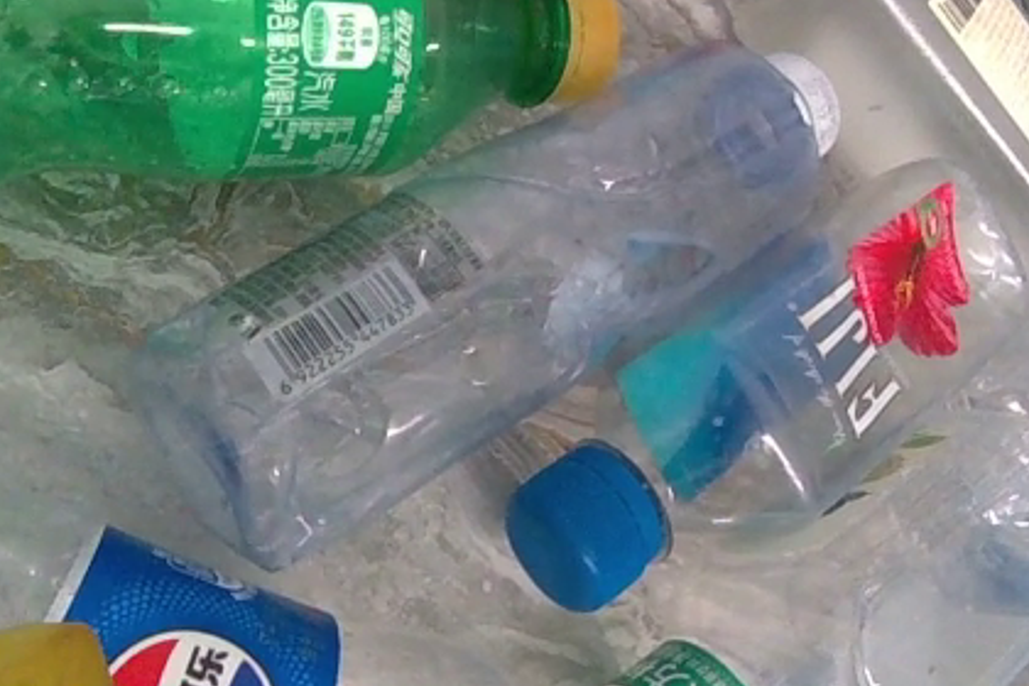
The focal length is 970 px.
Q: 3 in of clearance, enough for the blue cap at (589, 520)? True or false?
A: True
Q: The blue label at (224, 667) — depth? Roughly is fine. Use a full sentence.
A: The blue label at (224, 667) sits 6 in from the camera.
